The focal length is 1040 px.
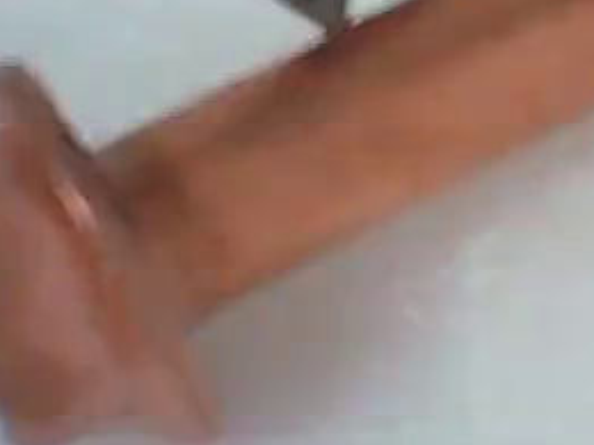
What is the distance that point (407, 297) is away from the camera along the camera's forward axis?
0.13 m

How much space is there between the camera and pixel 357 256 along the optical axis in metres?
0.13

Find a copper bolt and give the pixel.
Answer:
(357, 128)

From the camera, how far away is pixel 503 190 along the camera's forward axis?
0.422 ft

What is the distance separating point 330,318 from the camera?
0.13m
